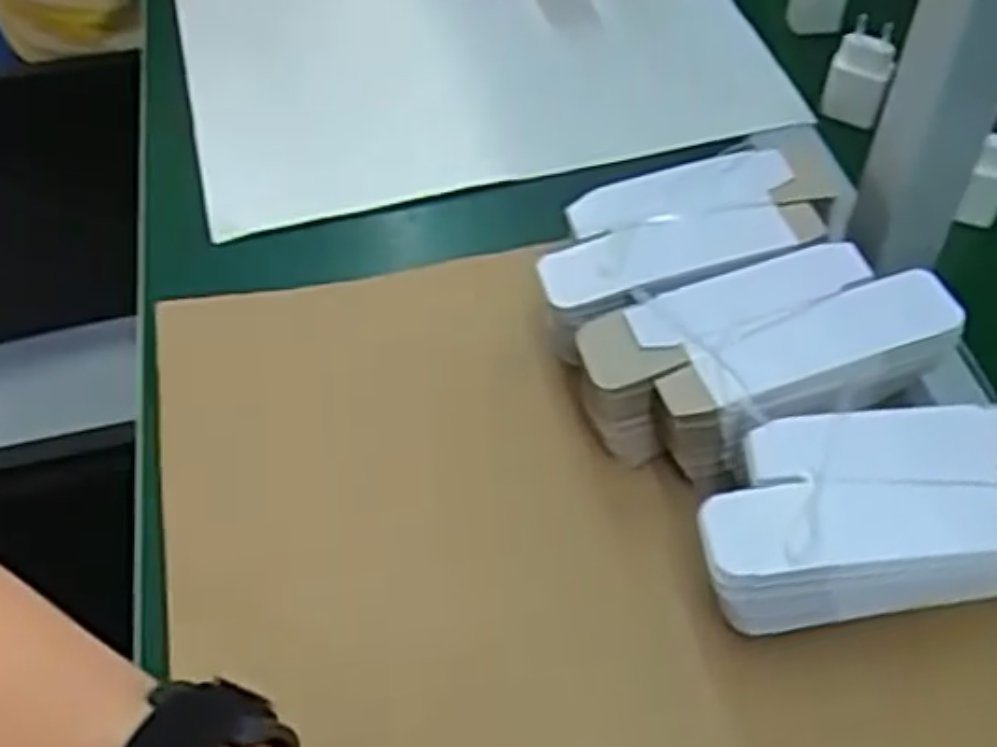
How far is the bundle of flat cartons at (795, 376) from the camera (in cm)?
53.4
